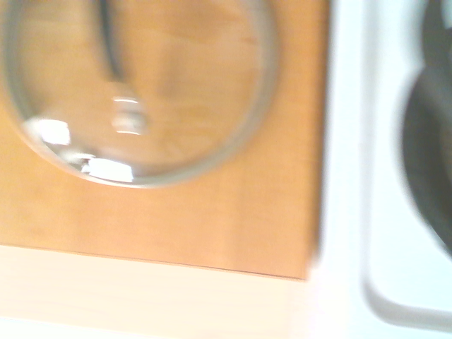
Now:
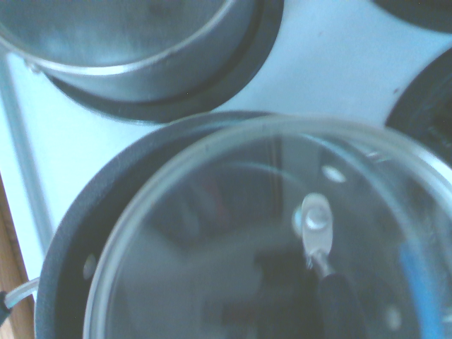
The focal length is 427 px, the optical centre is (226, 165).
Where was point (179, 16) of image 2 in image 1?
out of view
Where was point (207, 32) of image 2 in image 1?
out of view
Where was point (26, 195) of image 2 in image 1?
out of view
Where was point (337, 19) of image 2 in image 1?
out of view
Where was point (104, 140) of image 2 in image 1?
out of view
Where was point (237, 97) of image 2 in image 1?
out of view
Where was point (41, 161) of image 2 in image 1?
out of view
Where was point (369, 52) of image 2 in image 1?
out of view
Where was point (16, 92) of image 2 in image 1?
out of view
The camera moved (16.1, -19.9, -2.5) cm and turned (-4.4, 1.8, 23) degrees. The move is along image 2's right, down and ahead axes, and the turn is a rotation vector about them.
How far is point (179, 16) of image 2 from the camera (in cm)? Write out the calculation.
Match in image 1: out of view, so can't triangulate
Depth ≈ 21.7 cm
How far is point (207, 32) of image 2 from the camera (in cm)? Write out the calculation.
Match in image 1: out of view, so can't triangulate
Depth ≈ 21.6 cm
